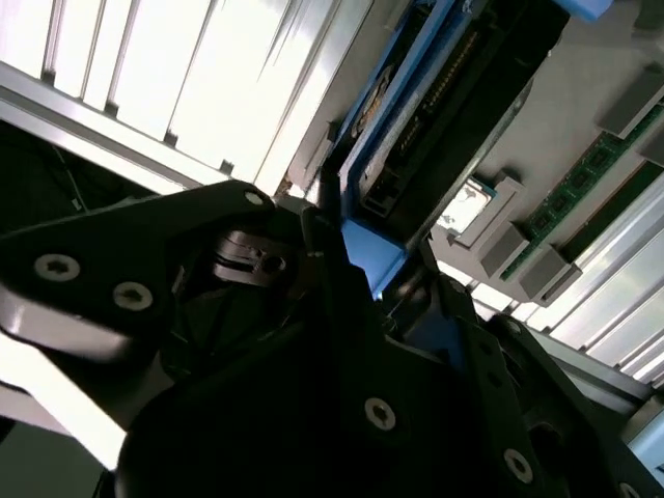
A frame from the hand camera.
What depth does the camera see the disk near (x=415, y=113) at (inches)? 4.4in
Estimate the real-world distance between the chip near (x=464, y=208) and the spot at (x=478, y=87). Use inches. 6.2in
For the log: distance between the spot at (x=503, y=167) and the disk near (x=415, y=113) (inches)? 6.6in
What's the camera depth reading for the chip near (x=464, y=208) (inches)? 10.2in
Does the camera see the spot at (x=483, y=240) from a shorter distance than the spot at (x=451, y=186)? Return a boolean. False
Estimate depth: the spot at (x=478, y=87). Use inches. 4.2in
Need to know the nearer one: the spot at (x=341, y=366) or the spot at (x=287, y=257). The spot at (x=341, y=366)
